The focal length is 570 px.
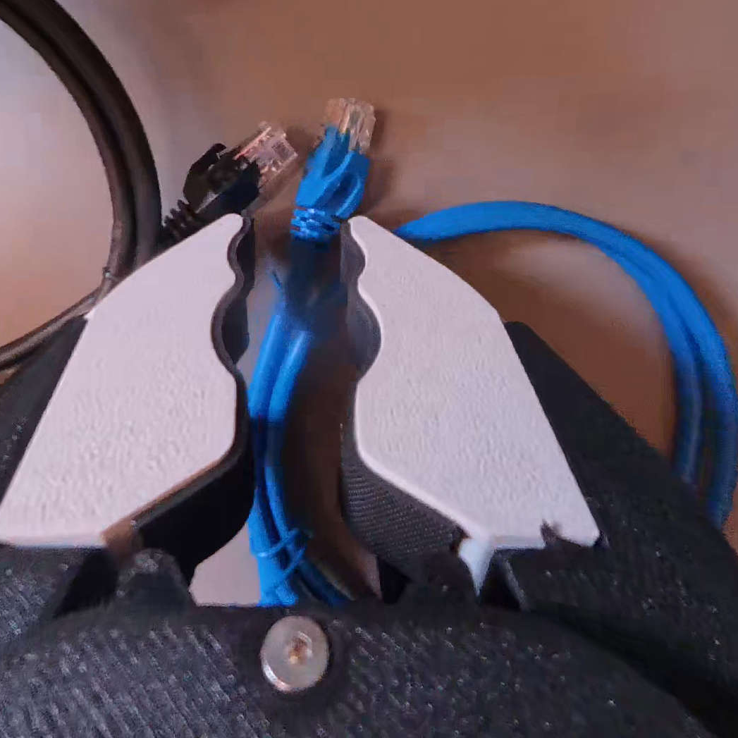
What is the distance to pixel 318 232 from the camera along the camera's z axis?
0.455 ft

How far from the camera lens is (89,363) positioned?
0.270 feet

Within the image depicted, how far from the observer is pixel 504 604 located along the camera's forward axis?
0.070 meters

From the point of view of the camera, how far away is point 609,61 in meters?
0.149

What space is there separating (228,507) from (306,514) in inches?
3.82

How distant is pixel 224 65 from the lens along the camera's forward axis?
13.2cm

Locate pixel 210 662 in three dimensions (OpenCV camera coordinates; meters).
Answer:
(-0.014, 0.025, 0.053)

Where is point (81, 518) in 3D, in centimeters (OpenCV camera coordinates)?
(-3.3, 1.6, 6.5)

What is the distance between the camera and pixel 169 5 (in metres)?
0.126

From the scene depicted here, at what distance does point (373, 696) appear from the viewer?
0.054 metres

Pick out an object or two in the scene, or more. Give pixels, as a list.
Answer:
- black ethernet cord (61, 57)
- blue ethernet cord (686, 320)

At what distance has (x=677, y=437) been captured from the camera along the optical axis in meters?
0.180
